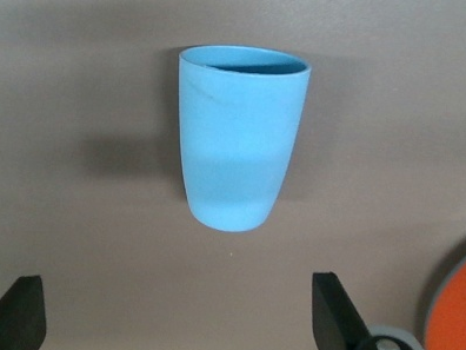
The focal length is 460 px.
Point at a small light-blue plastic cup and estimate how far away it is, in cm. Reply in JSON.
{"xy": [241, 92], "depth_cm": 24.3}
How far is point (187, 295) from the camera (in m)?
0.354
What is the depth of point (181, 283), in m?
0.352
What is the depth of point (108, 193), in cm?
33.3
